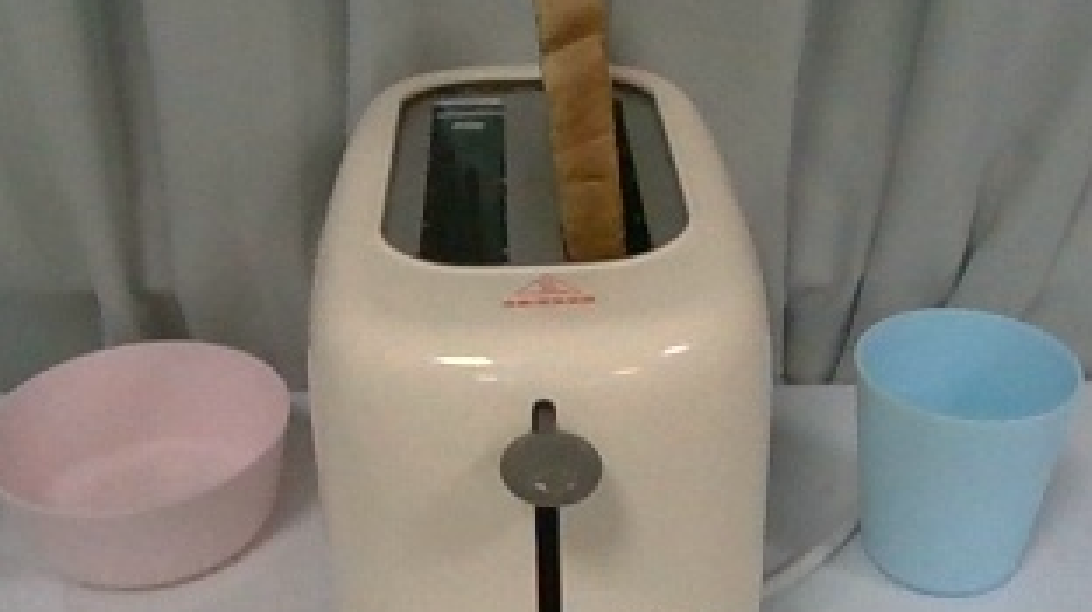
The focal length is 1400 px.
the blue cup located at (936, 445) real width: 3in
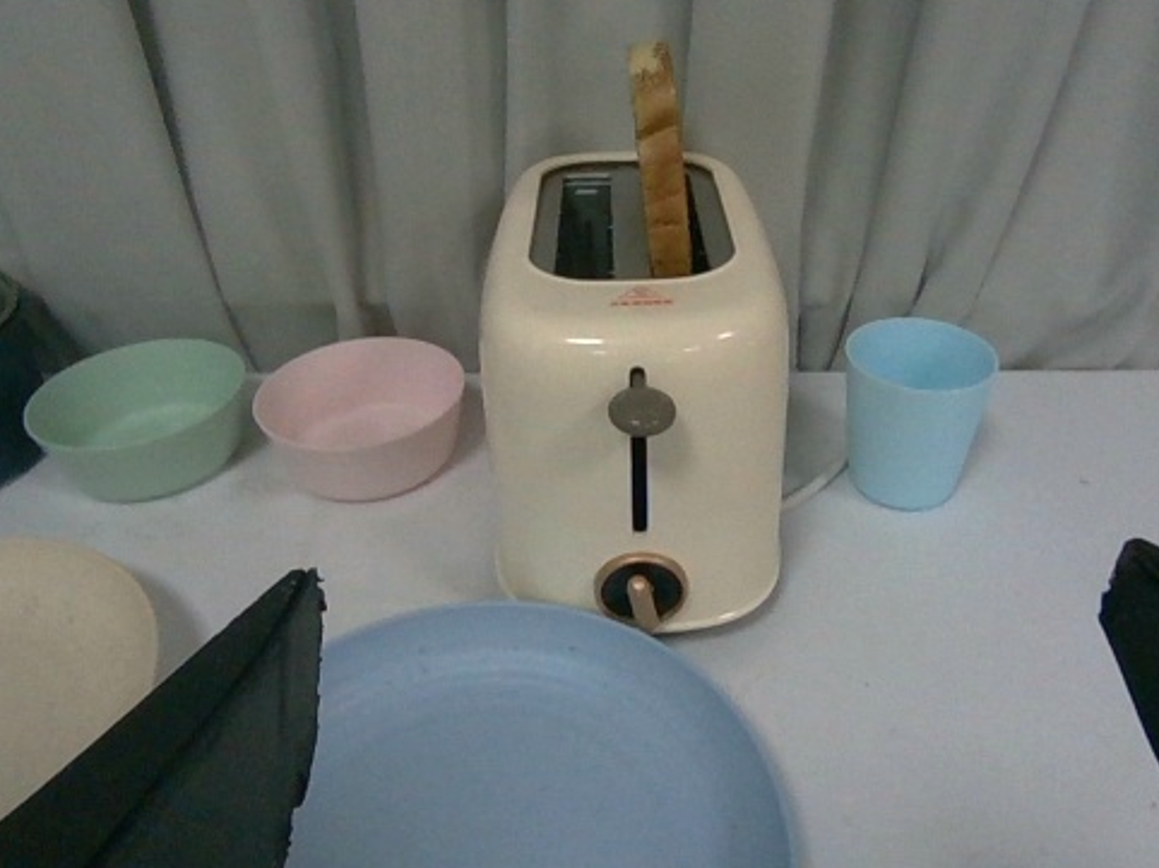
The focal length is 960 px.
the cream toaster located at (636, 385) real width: 5in
